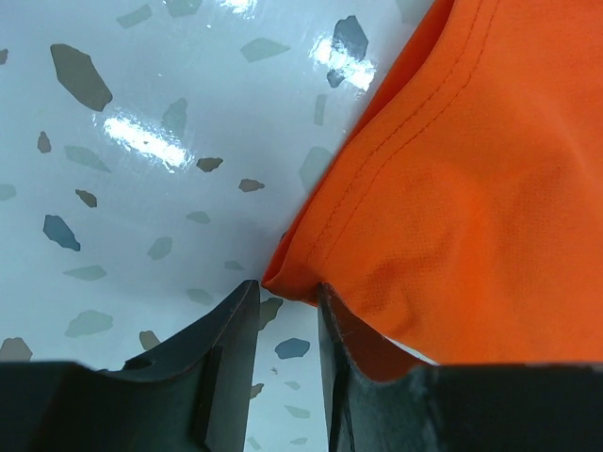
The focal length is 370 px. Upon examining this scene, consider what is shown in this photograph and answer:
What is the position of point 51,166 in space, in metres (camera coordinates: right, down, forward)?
(-0.087, -0.021, 0.123)

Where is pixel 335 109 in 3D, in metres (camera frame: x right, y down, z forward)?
(0.010, -0.041, 0.128)

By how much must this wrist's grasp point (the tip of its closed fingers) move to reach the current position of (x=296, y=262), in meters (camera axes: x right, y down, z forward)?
(0.004, -0.012, -0.005)

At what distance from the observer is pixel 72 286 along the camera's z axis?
0.464 feet

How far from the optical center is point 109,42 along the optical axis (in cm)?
11.1

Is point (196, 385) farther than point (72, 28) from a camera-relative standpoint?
No

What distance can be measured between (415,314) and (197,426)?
0.11m

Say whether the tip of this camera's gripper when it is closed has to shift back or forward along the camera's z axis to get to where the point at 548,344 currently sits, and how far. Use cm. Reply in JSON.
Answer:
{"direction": "forward", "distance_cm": 2.8}

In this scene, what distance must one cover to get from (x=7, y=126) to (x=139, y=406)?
0.12 metres

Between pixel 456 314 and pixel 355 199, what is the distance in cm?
7.0

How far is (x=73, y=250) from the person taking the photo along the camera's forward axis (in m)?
0.14

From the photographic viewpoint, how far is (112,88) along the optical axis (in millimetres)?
116

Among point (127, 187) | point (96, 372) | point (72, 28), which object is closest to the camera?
point (96, 372)

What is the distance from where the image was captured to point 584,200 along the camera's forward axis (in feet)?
0.46

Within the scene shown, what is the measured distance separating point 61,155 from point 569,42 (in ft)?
0.58

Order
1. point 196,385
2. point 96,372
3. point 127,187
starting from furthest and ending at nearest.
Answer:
1. point 127,187
2. point 196,385
3. point 96,372

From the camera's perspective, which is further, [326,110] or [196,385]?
[326,110]

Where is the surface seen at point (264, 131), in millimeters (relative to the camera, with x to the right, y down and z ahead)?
(-15, -34, 127)

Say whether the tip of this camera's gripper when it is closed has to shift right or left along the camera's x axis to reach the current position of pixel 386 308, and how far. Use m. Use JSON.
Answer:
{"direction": "right", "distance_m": 0.042}

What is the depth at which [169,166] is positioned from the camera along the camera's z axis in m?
0.13

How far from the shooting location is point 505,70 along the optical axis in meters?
0.12

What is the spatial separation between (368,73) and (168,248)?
97 millimetres

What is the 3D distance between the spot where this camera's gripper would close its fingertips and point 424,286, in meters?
0.06

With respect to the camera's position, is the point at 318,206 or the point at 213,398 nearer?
the point at 213,398

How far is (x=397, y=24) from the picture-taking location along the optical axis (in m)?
0.12

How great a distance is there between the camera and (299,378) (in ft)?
0.57

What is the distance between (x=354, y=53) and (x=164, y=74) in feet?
0.20
